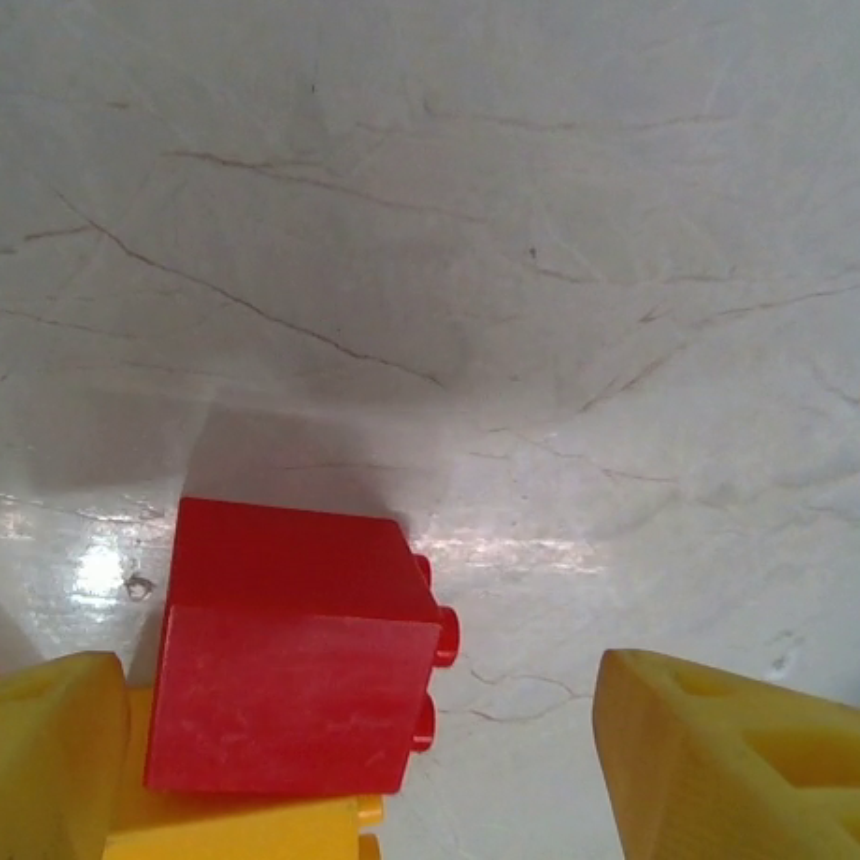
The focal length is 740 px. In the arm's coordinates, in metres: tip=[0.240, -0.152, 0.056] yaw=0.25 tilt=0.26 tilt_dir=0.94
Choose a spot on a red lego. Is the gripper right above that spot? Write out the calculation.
Red lego: at (300, 657)
Spot straight below the gripper: (347, 652)
Offset right in the picture ≈ -0.006 m
Offset up in the picture ≈ 0.001 m
Picture right, in the arm's axes = (cos(yaw), sin(yaw)) = (cos(0.25), sin(0.25)) = (0.969, 0.247)
Picture up, in the arm's axes = (-sin(yaw), cos(yaw)) = (-0.247, 0.969)
Move = offset right * picture right + offset up * picture up = -0.006 * (0.969, 0.247) + 0.001 * (-0.247, 0.969) = (-0.006, -0.001) m
Goal = tip + move = (0.240, -0.152) + (-0.006, -0.001) = (0.234, -0.153) m
Length of the move = sqrt((-0.006)^2 + (-0.001)^2) = 0.006 m
Lined up (within 0.02 m)? 0.006 < 0.02, so yes
